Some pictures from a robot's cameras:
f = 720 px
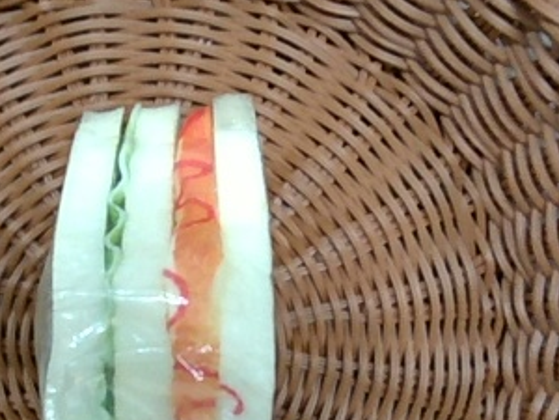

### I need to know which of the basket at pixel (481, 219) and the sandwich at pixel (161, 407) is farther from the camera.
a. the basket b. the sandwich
a. the basket

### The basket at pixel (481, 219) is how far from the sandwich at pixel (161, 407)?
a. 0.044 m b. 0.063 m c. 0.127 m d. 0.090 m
c. 0.127 m

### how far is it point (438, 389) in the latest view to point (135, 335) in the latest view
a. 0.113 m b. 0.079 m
a. 0.113 m

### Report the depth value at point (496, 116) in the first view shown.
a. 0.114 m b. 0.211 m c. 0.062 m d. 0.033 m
b. 0.211 m

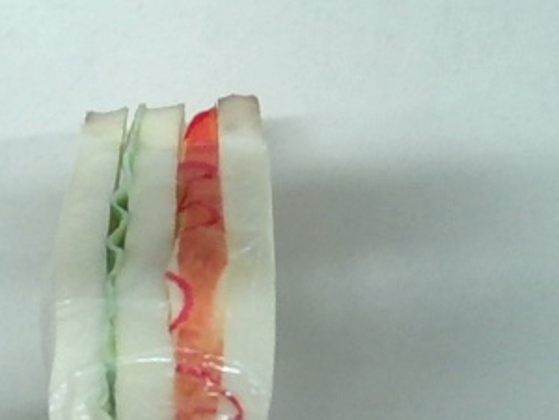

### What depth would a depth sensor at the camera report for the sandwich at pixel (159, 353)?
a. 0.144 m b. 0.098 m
a. 0.144 m

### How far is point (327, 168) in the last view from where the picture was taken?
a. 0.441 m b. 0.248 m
b. 0.248 m

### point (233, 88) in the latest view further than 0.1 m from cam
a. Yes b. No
a. Yes

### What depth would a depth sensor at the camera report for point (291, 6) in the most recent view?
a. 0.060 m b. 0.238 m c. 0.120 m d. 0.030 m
b. 0.238 m

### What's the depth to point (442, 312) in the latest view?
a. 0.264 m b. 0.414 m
a. 0.264 m

